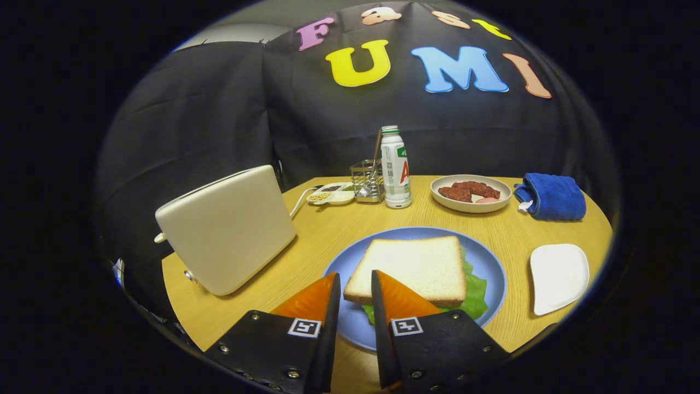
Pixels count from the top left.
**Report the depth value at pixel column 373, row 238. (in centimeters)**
The depth is 26.5 cm.

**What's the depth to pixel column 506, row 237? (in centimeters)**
Its depth is about 21.6 cm.

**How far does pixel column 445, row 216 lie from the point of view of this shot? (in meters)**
Its depth is about 0.332 m.

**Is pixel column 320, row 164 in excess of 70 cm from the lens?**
yes

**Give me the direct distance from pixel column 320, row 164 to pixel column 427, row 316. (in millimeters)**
Close to 936 mm.

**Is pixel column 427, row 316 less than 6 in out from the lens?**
yes

